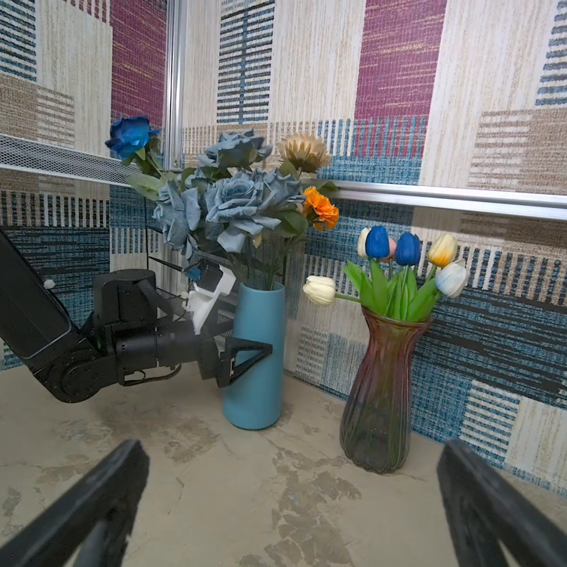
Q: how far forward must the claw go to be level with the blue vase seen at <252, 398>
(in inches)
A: 12.0
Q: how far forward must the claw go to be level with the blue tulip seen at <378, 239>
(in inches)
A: 13.6
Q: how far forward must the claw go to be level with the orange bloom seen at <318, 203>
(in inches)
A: 16.1
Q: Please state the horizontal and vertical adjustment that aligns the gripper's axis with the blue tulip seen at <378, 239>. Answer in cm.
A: right by 12.0 and down by 6.2
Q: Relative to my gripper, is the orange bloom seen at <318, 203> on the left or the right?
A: right
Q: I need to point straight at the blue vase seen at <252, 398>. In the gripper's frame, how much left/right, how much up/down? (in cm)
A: left by 5.9 and down by 29.0
